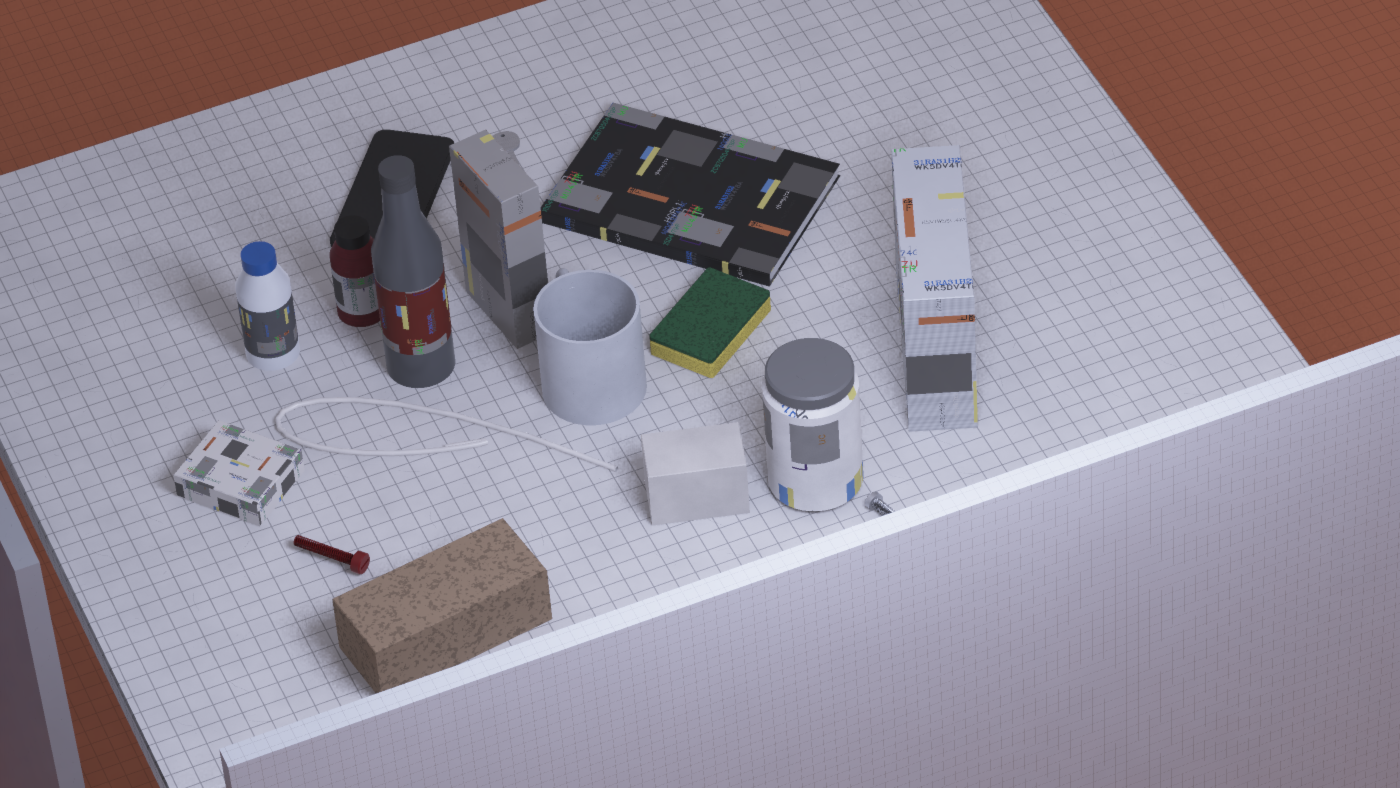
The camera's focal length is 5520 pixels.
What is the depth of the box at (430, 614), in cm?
451.9
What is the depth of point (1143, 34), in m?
6.179
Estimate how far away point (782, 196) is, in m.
4.886
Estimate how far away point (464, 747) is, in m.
4.122
